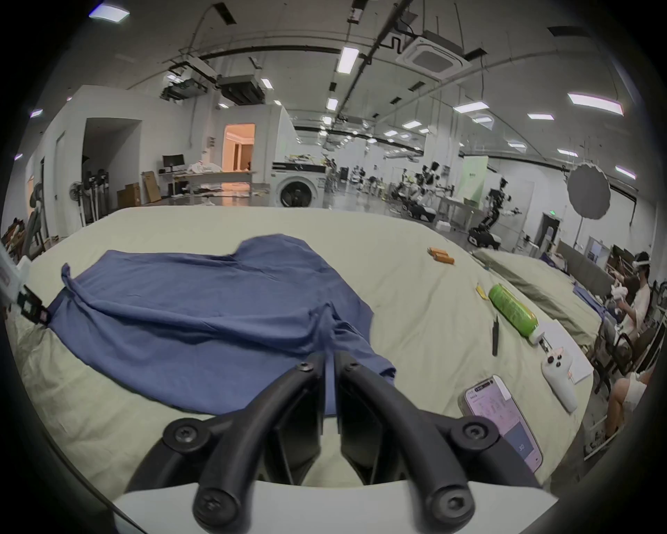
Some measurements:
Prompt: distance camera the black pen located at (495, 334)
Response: 10.9 in

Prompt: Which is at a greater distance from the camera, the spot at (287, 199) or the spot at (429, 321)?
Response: the spot at (287, 199)

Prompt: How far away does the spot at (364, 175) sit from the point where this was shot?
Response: 281.6 in

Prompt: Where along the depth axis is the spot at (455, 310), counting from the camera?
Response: 13.5 in

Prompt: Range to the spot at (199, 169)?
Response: 67.9 in

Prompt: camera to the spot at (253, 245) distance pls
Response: 16.4 in

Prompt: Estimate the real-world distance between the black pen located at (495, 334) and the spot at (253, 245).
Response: 21.0 in

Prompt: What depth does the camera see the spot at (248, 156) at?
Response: 239.9 in

